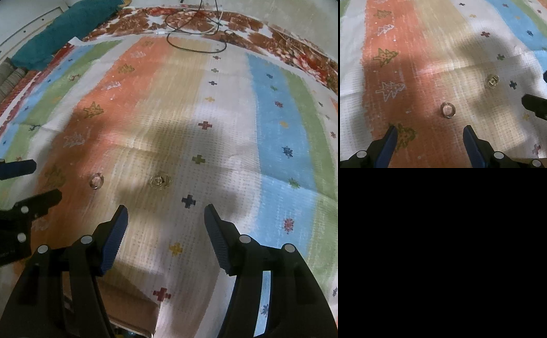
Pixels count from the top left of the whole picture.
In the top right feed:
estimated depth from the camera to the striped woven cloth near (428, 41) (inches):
9.1
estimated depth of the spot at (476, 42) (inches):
9.5
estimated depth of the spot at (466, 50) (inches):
9.0
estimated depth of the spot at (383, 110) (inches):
6.7
